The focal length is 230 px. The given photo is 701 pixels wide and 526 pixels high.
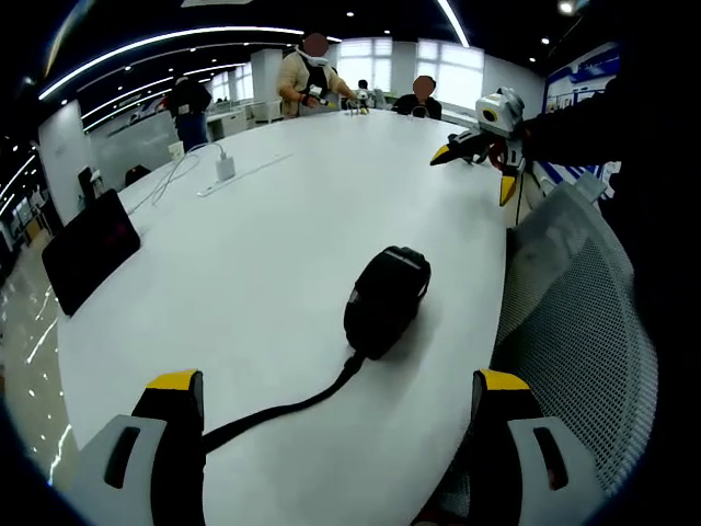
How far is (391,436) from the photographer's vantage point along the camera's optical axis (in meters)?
0.147

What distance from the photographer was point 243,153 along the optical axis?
0.671 meters

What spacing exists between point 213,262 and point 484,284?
14.57 inches

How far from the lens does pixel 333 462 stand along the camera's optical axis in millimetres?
131

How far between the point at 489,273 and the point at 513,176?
15.3 cm

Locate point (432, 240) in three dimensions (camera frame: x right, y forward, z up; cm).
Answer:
(13.0, 32.9, 4.1)

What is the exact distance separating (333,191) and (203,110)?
280.0 centimetres

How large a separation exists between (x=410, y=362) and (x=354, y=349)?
0.054 metres

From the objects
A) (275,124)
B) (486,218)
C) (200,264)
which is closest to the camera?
(200,264)

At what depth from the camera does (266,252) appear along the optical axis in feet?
0.997

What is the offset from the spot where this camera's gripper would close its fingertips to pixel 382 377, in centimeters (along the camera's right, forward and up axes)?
(3.0, 7.1, -3.8)

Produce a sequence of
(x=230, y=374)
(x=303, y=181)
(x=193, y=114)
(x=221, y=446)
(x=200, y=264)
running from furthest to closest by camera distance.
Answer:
1. (x=193, y=114)
2. (x=303, y=181)
3. (x=200, y=264)
4. (x=230, y=374)
5. (x=221, y=446)

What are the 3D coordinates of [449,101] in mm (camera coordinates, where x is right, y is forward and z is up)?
(2238, 3656, 3561)

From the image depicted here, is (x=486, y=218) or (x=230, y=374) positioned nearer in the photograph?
(x=230, y=374)

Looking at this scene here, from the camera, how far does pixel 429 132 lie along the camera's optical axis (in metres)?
1.038

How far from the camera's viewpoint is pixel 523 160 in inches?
10.19

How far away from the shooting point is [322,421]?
0.517 ft

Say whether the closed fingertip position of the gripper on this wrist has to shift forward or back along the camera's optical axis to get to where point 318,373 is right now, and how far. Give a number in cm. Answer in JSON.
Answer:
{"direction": "forward", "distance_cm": 7.3}

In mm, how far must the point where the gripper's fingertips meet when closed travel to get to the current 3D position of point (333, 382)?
79

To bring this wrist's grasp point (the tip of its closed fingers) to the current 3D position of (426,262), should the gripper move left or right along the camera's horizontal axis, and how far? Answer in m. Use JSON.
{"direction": "right", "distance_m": 0.062}

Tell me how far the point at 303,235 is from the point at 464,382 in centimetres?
27.8

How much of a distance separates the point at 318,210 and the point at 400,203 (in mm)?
151

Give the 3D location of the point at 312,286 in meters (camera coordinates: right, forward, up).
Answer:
(-0.037, 0.262, -0.021)

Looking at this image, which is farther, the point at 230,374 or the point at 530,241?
the point at 530,241

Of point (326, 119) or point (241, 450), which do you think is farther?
point (326, 119)

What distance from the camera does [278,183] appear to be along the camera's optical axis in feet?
1.530

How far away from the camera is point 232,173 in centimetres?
49.9
